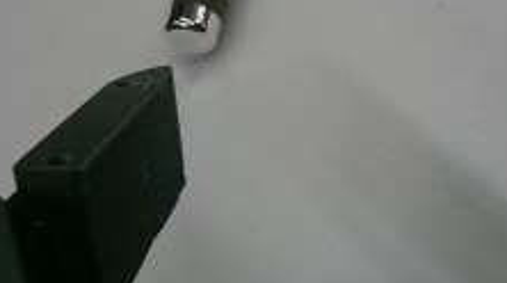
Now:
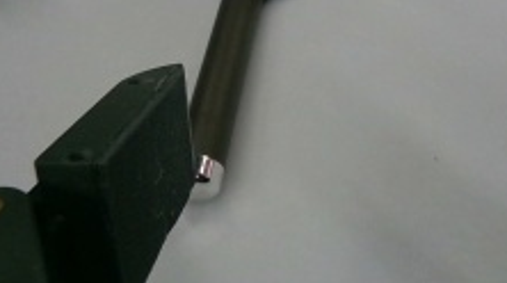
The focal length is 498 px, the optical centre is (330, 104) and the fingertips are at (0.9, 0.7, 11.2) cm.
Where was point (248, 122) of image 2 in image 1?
out of view
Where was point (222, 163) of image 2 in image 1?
[220, 16]
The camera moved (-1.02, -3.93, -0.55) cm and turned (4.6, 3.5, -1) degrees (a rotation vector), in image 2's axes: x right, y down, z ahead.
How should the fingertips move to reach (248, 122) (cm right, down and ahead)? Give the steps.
Same point in image 1: out of view, so can't triangulate
Depth by eye ≈ 20.4 cm
Right of the camera = (x - centre x) × depth / focal length = (248 - 330) × 20.4 / 498 = -3.4 cm
Down from the camera = (y - centre y) × depth / focal length = (122 - 104) × 20.4 / 498 = 0.7 cm
From the fingertips = (right, down, depth) - fingertips = (-3.4, 0.7, 20.4) - (0.9, 0.7, 11.2) = (-4.3, 0.0, 9.2) cm
Between the fingers? no
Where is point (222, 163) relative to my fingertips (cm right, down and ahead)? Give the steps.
Same point in image 1: (220, 16)
Lens distortion: small
Corrected for the turn = (220, 16) rotated by (-4.6, -3.5, 1) degrees = (190, 54)
Shift in y = 54 - 163 = -109 px
Pixels from centre = 54 - 104 = -50 px
Depth = (focal length × move down - pixels from centre × move ahead) / shift = (498 × (-3.93) - (-50) × (-0.55)) / (-109) = (-1957.14 - 27.5) / (-109) = -1984.64 / (-109) = 18.2 cm
Right of the camera = (x - centre x) × depth / focal length = (222 - 330) × 18.2 / 498 = -3.9 cm
Down from the camera = (y - centre y) × depth / focal length = (163 - 104) × 18.2 / 498 = 2.2 cm
From the fingertips = (right, down, depth) - fingertips = (-3.9, 2.2, 18.2) - (0.9, 0.7, 11.2) = (-4.8, 1.5, 7.0) cm
Between the fingers? no
